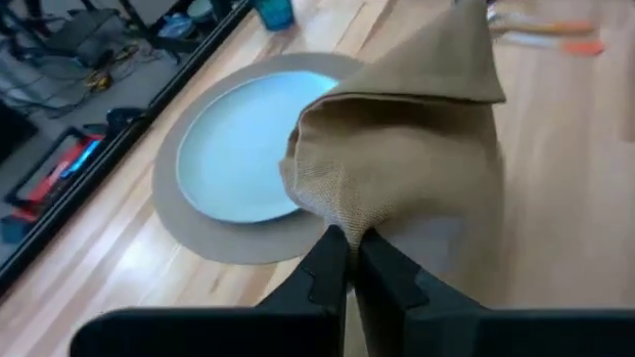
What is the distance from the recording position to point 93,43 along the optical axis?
8.375 feet

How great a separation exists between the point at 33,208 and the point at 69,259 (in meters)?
0.910

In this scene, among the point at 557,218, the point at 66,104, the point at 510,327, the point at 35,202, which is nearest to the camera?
the point at 510,327

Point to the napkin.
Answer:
(418, 169)

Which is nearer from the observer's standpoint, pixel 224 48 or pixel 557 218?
pixel 557 218

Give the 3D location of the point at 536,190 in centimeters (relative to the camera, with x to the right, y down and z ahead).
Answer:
(23.5, 1.3, 35.1)

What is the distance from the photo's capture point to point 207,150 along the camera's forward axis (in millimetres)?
487

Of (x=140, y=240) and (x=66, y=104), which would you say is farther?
(x=66, y=104)

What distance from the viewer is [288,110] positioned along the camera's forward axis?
497 mm

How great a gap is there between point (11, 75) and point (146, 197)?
2.606 m

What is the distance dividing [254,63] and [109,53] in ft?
8.262

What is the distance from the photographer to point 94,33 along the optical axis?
2.545 meters

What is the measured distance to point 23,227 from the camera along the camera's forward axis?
105.8cm

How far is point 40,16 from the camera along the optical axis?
108.63 inches

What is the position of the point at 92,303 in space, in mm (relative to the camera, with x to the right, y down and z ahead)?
(-270, 150, 393)

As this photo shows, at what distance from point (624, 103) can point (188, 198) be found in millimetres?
541

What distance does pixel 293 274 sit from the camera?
0.071 metres

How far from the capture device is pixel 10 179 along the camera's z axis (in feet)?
6.219
